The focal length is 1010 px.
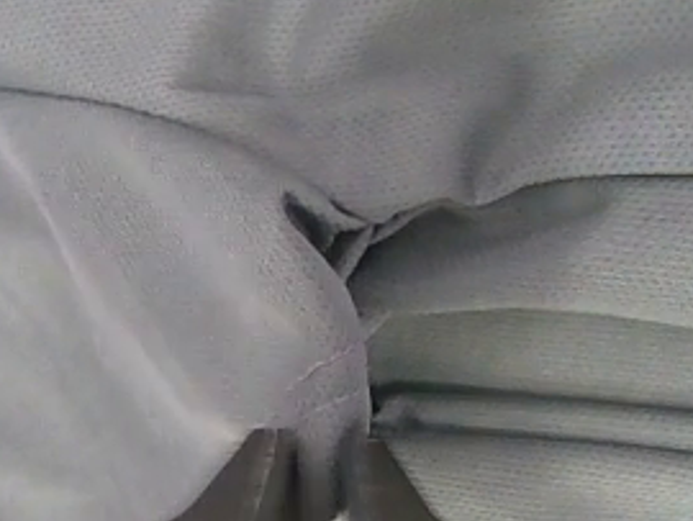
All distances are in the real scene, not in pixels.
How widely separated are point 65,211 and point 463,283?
0.240 feet

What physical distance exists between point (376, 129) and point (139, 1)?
4.5cm

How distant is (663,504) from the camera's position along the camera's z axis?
171 millimetres

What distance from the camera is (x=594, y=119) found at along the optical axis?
0.505 feet

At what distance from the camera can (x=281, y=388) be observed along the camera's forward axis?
0.166 metres

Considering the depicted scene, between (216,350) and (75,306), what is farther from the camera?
(75,306)

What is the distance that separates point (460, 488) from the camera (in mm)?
181

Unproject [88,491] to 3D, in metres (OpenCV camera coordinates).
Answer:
(-0.054, 0.049, 0.207)

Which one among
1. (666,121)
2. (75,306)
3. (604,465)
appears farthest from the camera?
(75,306)

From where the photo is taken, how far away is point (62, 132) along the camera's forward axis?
0.592 ft

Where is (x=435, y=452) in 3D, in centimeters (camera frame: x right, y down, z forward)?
(1.6, 3.5, 18.3)

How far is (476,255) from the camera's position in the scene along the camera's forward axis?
0.548 ft

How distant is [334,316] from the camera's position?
158 millimetres

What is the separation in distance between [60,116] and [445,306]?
7.6cm

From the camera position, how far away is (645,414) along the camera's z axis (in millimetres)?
172

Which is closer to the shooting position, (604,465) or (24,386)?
(604,465)

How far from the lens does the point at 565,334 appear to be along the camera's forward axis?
17.2 centimetres

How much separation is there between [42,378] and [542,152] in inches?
4.39

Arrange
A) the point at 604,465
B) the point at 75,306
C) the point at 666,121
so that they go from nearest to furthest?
the point at 666,121
the point at 604,465
the point at 75,306

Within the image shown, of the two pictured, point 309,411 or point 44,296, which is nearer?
point 309,411

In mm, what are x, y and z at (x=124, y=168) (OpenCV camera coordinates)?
(-39, -16, 176)

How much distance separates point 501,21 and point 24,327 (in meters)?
0.111
